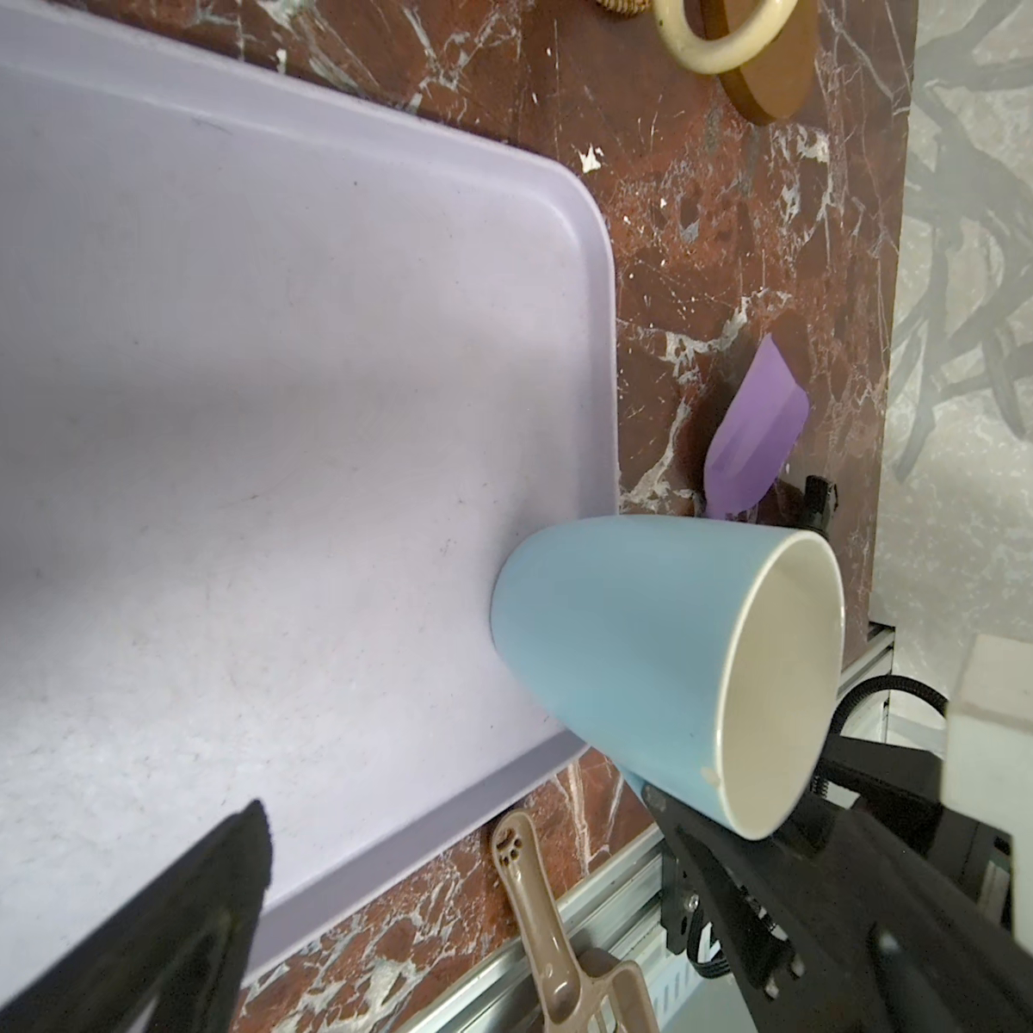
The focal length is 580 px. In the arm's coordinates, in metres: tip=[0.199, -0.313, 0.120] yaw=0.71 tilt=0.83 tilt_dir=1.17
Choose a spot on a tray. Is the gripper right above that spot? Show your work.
Tray: at (170, 358)
Spot straight below the gripper: (280, 664)
Offset right in the picture ≈ -0.022 m
Offset up in the picture ≈ 0.080 m
Picture right, in the arm's axes = (cos(yaw), sin(yaw)) = (cos(0.71), sin(0.71)) = (0.758, 0.652)
Picture up, in the arm's axes = (-sin(yaw), cos(yaw)) = (-0.652, 0.758)
Move = offset right × picture right + offset up × picture up = -0.022 × (0.758, 0.652) + 0.080 × (-0.652, 0.758) = (-0.069, 0.046) m
Goal = tip + move = (0.199, -0.313) + (-0.069, 0.046) = (0.130, -0.267) m
Length of the move = √((-0.069)² + 0.046²) = 0.083 m
Lined up (within 0.02 m)? 0.083 ≥ 0.02, so no
